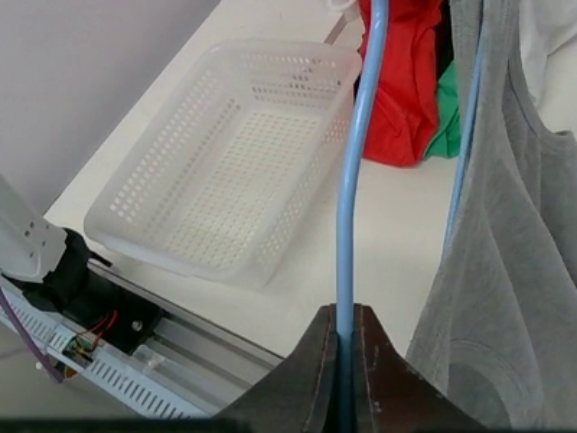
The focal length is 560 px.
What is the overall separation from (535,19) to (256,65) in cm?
38.5

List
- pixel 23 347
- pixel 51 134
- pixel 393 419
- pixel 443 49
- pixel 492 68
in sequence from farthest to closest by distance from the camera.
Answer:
pixel 51 134 → pixel 23 347 → pixel 443 49 → pixel 492 68 → pixel 393 419

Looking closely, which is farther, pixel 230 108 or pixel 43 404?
pixel 230 108

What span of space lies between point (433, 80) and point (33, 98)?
648mm

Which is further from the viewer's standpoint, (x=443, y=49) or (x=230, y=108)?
(x=230, y=108)

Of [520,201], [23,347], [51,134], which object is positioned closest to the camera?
[520,201]

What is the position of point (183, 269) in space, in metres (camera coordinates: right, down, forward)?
(-0.113, 0.059, 0.632)

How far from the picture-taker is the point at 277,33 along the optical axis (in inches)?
38.88

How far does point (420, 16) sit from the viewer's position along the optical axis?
0.704 meters

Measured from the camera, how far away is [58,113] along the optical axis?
1.002 metres

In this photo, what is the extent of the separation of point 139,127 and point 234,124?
20.3 cm

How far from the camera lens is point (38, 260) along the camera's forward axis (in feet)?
2.070

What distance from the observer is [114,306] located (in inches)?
29.43

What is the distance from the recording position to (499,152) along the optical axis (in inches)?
9.42

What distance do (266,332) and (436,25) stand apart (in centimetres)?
43.0

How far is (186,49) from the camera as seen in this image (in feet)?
3.518

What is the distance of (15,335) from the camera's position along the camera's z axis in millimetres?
822

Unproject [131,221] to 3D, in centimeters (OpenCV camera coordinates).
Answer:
(-20.7, 0.8, 78.0)

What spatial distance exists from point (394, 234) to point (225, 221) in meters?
0.239

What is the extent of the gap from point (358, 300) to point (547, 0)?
414 mm

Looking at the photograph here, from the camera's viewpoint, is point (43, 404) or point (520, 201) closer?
point (520, 201)

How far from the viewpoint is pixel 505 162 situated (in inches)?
9.57

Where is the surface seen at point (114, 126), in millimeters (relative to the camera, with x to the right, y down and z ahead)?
(-318, -165, 1091)
